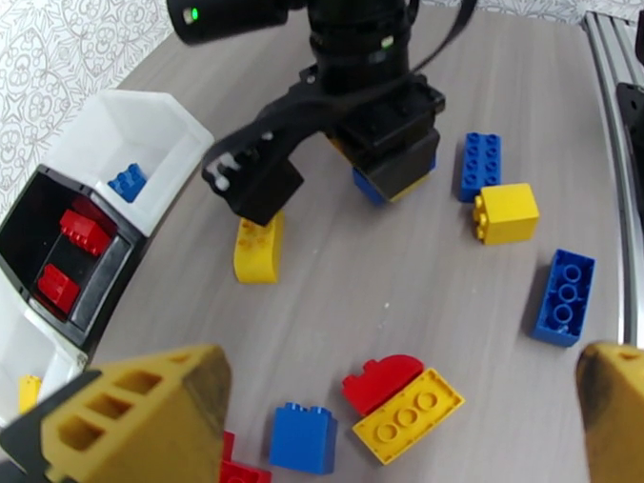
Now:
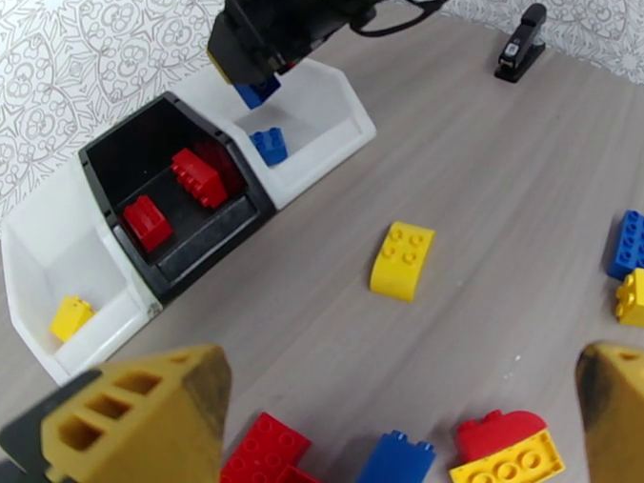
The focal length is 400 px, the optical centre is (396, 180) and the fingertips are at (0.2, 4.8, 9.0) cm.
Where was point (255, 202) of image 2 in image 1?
[127, 237]
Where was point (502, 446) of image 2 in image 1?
[390, 393]
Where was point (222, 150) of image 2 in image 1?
[89, 202]
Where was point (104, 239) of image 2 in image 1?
[25, 314]
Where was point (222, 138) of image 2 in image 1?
[85, 191]
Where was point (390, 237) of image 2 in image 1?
[241, 230]
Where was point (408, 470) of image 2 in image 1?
[313, 436]
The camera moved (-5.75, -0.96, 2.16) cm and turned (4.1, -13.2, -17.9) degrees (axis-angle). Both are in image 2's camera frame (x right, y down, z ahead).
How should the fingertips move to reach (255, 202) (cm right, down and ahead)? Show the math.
Match in image 1: (127, 237)
Lens distortion: too large to triangulate
Estimated depth: about 29.0 cm
Right of the camera: about -10.7 cm
Down from the camera: about 1.6 cm
From the fingertips = (right, down, depth) - fingertips = (-10.7, 1.6, 29.0) - (0.2, 4.8, 9.0) = (-10.9, -3.2, 20.0) cm
Between the fingers? no
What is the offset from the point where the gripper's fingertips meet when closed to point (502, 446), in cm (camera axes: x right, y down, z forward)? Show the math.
Match in image 1: (390, 393)
Lens distortion: too large to triangulate
Estimated depth: about 17.1 cm
Right of the camera: about 5.7 cm
Down from the camera: about 14.3 cm
From the fingertips = (right, down, depth) - fingertips = (5.7, 14.3, 17.1) - (0.2, 4.8, 9.0) = (5.5, 9.5, 8.1) cm
Between the fingers? no
